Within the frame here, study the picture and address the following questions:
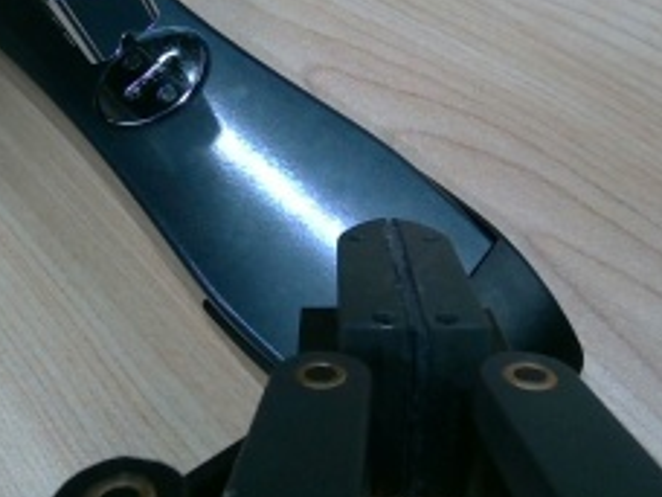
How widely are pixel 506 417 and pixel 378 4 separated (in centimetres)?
13.0

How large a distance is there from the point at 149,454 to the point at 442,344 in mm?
78

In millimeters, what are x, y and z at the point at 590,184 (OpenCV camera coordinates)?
(56, -14, 135)

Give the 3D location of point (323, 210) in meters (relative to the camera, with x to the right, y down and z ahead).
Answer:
(-0.001, -0.008, 0.125)

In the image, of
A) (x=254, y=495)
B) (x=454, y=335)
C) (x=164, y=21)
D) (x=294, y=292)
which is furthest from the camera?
(x=164, y=21)

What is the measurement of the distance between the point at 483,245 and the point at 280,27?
9.1 centimetres

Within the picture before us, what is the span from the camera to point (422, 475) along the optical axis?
0.249ft

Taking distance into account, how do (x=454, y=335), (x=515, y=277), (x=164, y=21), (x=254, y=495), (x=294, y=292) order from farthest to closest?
(x=164, y=21) > (x=294, y=292) > (x=515, y=277) > (x=454, y=335) > (x=254, y=495)

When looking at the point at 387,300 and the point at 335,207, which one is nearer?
the point at 387,300

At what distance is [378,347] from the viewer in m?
0.074

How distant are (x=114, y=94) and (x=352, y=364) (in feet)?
0.327

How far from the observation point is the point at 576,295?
4.96 inches

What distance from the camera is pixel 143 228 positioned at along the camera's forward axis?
0.146 meters

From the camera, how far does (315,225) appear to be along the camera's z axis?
124 mm

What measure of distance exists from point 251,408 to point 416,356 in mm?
63

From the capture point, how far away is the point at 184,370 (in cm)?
13.2

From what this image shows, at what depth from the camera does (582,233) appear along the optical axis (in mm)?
130

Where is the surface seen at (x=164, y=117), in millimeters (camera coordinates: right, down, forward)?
(-37, -29, 139)

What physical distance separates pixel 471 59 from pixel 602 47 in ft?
0.100

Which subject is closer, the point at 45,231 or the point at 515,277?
the point at 515,277

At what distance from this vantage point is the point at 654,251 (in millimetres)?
127

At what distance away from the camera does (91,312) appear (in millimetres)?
141

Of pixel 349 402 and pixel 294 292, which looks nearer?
pixel 349 402
